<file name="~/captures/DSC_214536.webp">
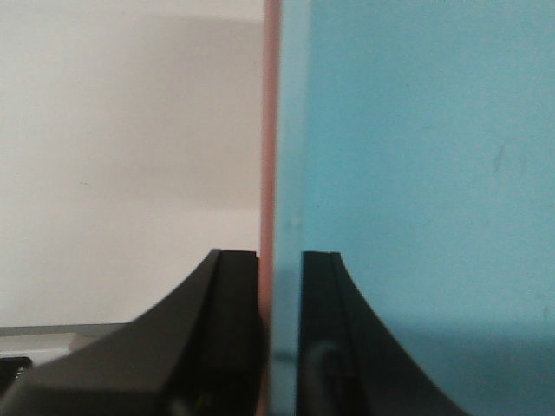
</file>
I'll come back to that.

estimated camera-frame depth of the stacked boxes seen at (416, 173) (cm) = 18
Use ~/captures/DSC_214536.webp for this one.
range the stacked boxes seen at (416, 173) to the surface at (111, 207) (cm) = 23
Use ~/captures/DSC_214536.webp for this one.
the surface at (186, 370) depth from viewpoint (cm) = 7
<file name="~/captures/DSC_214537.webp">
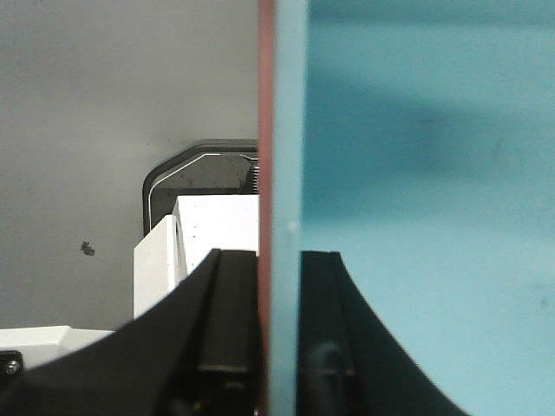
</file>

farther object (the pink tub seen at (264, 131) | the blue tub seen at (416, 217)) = blue tub
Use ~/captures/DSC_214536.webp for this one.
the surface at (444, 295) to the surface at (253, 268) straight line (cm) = 12
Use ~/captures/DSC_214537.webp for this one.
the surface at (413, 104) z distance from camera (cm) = 18
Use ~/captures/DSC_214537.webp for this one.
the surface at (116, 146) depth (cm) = 100
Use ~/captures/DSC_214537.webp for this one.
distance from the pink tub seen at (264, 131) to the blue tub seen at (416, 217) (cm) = 12
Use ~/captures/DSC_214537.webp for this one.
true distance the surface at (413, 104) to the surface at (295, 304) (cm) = 13
